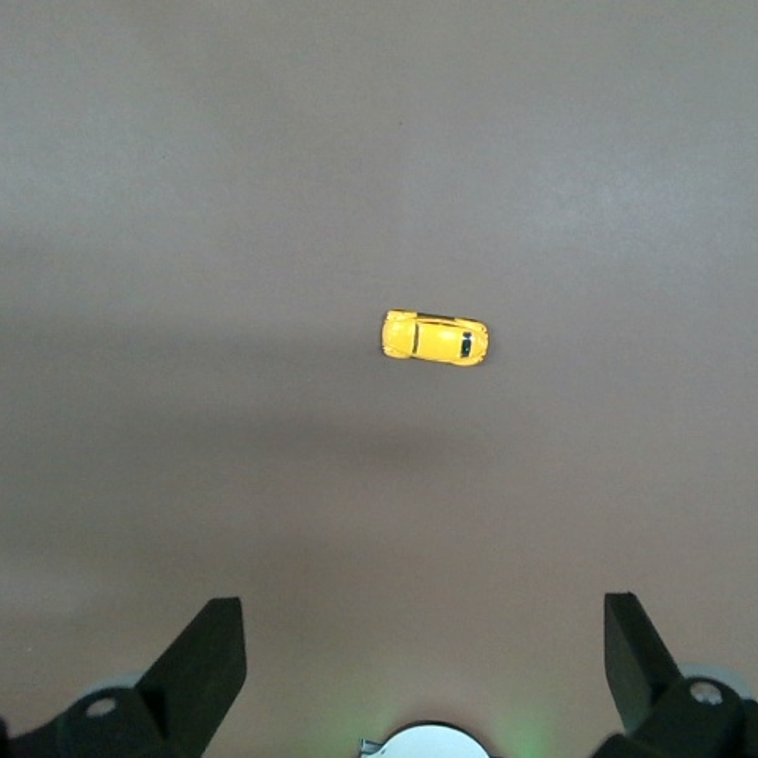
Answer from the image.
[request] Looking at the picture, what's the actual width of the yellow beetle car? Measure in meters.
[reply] 0.045 m
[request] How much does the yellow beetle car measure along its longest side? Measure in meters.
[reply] 0.108 m
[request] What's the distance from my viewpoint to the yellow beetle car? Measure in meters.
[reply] 0.615 m
